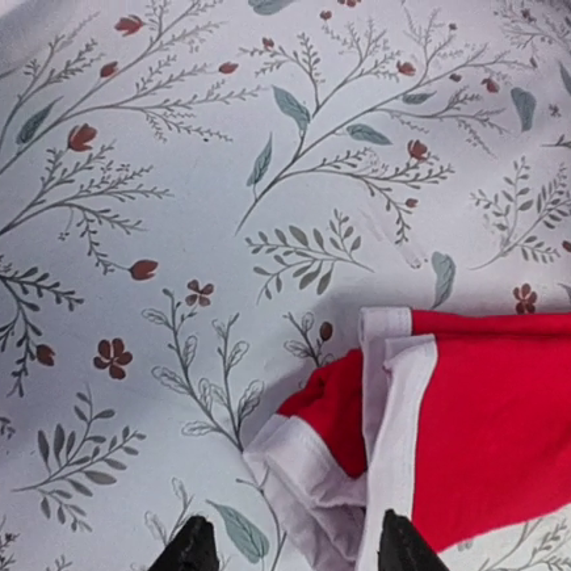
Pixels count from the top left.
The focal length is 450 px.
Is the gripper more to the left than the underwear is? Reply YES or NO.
YES.
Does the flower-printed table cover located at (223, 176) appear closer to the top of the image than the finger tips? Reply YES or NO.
YES.
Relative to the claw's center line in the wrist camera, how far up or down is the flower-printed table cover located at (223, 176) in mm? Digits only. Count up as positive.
58
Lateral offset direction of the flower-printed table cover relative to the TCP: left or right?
left
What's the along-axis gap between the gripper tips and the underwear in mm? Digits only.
74
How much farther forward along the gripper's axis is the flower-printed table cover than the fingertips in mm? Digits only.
137
